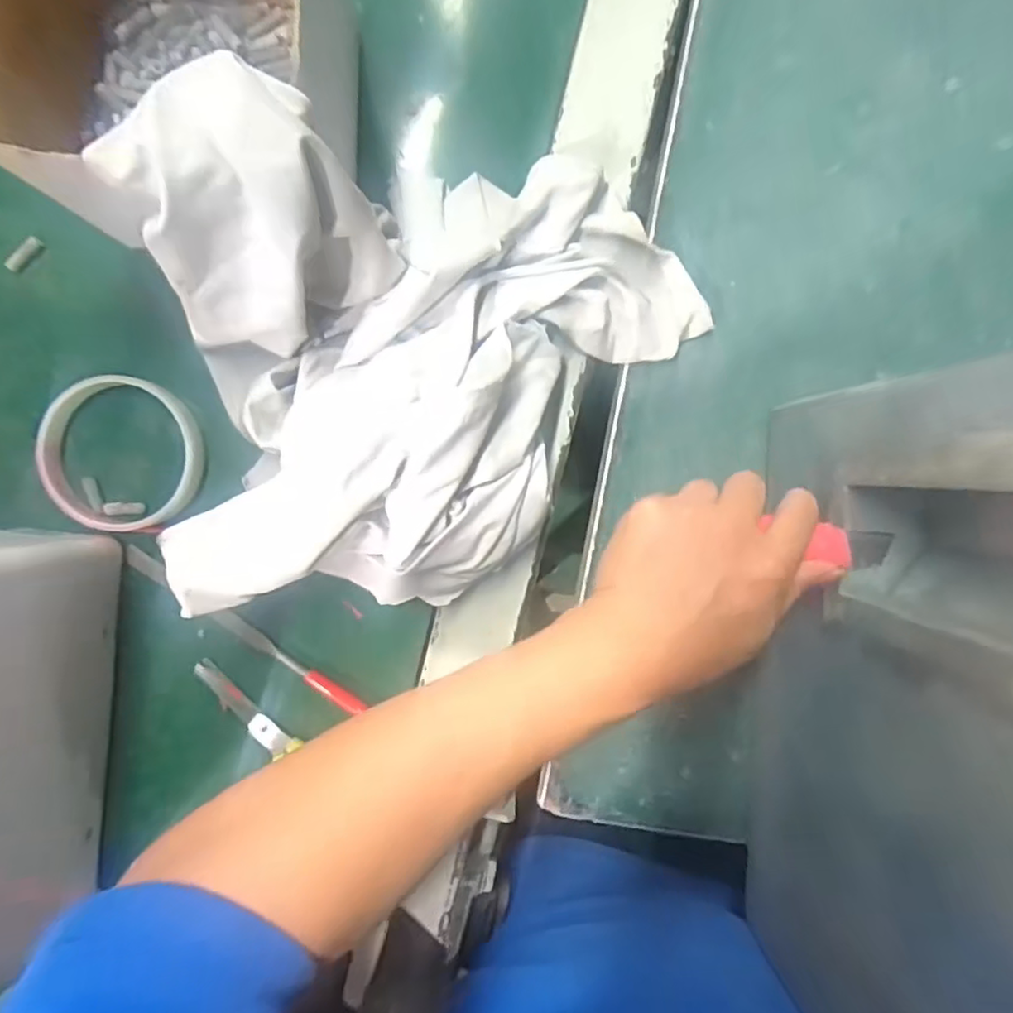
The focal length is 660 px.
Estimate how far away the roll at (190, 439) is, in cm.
35.9
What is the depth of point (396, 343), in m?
0.241
